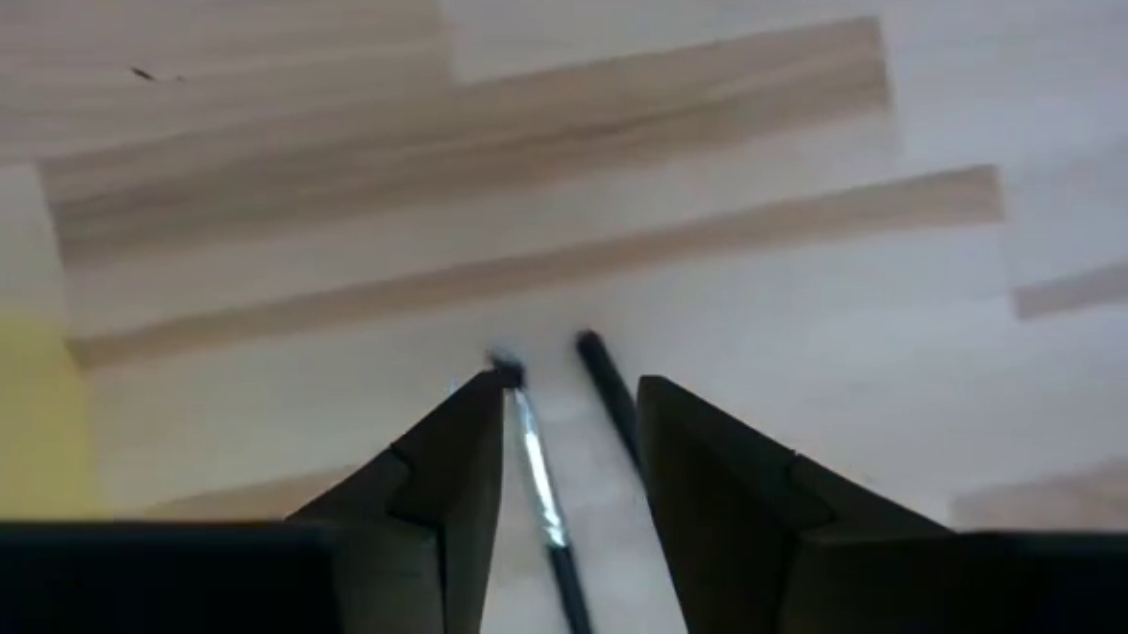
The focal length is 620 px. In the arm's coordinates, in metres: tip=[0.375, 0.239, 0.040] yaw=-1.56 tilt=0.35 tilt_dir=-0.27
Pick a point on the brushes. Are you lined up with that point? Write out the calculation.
Brushes: pixel (542, 471)
Going straight down, the gripper lands at: (535, 361)
Error right in the picture ≈ 0.002 m
Error up in the picture ≈ -0.028 m
Picture right, in the arm's axes = (cos(yaw), sin(yaw)) = (cos(-1.56), sin(-1.56)) = (0.011, -1.000)
Picture up, in the arm's axes = (-sin(yaw), cos(yaw)) = (1.000, 0.011)
Move = error right × picture right + error up × picture up = 0.002 × (0.011, -1.000) + (-0.028) × (1.000, 0.011) = (-0.028, -0.002) m
Goal = tip + move = (0.375, 0.239) + (-0.028, -0.002) = (0.347, 0.237) m
Distance to move = √((-0.028)² + (-0.002)²) = 0.028 m
Lined up (within 0.02 m)? 0.028 ≥ 0.02, so no
